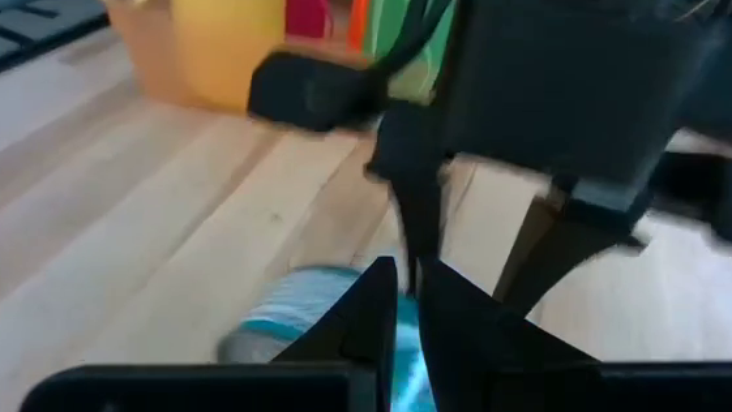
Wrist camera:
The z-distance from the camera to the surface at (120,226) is 0.224 metres.
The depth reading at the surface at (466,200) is 0.284 metres.
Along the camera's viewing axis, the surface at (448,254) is 0.249 metres out.
